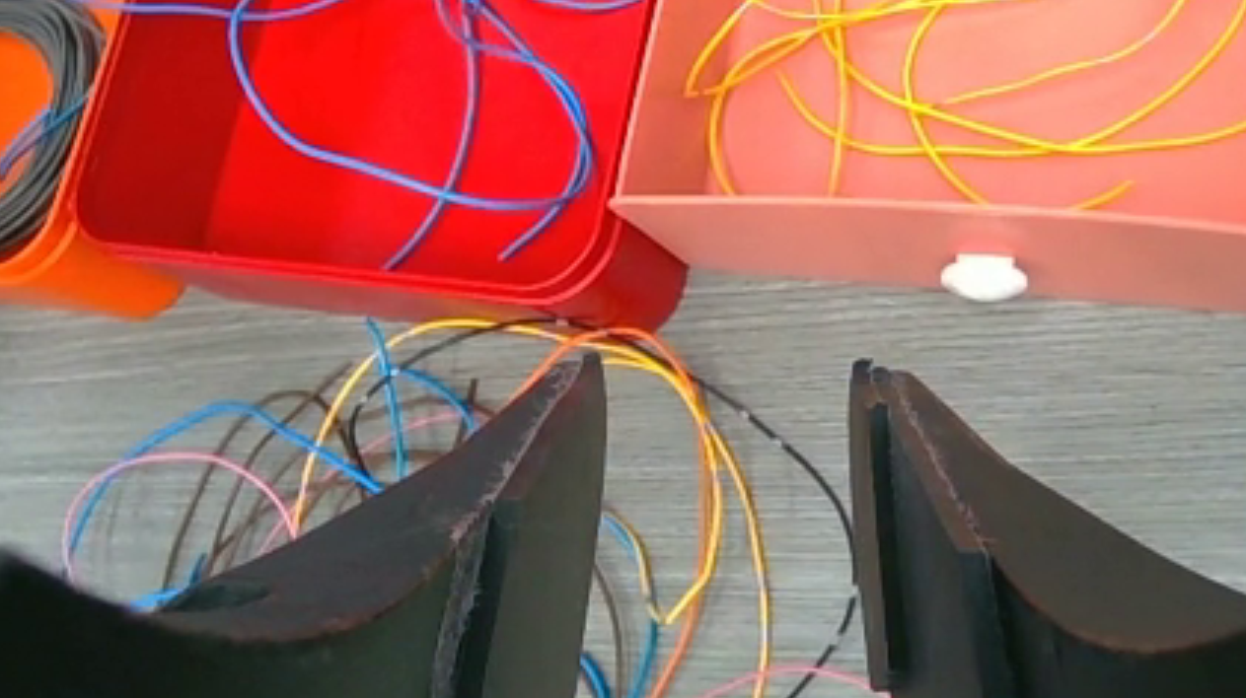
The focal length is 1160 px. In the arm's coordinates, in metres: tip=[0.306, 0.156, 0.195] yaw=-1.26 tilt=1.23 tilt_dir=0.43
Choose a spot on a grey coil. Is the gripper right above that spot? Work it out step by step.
Grey coil: pixel (13, 10)
Spot straight below the gripper: (947, 539)
Offset right in the picture ≈ -0.355 m
Offset up in the picture ≈ 0.212 m
Picture right, in the arm's axes = (cos(yaw), sin(yaw)) = (cos(-1.26), sin(-1.26)) = (0.306, -0.952)
Picture up, in the arm's axes = (-sin(yaw), cos(yaw)) = (0.952, 0.306)
Move = offset right × picture right + offset up × picture up = -0.355 × (0.306, -0.952) + 0.212 × (0.952, 0.306) = (0.093, 0.403) m
Goal = tip + move = (0.306, 0.156) + (0.093, 0.403) = (0.399, 0.559) m
Distance to move = √(0.093² + 0.403²) = 0.414 m
Lined up (within 0.02 m)? 0.414 ≥ 0.02, so no
